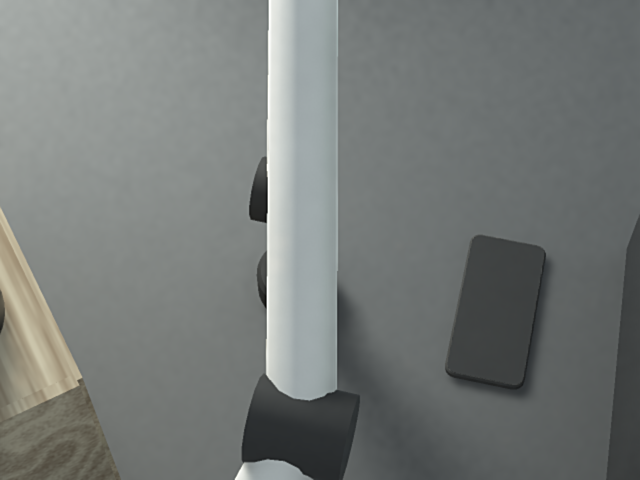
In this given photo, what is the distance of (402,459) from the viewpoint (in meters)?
1.17

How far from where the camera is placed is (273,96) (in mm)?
800

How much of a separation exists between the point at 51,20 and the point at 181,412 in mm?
462

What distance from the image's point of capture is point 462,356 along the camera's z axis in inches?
47.42

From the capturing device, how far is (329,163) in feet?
2.60

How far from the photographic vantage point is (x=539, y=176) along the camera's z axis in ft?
4.29

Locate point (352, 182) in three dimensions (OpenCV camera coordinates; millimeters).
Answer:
(31, -55, 1306)

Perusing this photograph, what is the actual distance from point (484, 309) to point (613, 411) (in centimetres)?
14.4

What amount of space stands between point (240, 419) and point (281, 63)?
46.9 cm

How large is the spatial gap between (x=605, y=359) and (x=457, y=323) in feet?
0.44

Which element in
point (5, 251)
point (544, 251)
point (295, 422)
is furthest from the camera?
point (544, 251)

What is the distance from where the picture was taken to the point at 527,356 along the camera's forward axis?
120.5 centimetres

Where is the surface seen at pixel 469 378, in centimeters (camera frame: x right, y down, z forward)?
(13.1, 12.1, 119.6)

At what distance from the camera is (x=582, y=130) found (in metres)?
1.33

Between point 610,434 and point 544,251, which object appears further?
point 544,251

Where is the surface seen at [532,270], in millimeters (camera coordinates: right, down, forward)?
(194, 28, 1247)

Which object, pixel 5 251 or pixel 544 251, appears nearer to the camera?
pixel 5 251

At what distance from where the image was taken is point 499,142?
132.8 centimetres

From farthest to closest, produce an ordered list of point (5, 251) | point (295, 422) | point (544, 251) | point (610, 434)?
point (544, 251) > point (610, 434) > point (5, 251) > point (295, 422)

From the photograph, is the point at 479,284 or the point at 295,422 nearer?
the point at 295,422

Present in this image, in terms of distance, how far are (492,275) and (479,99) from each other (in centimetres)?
20.3

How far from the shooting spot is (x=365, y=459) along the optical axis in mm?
1166

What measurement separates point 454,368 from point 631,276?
17.5 centimetres
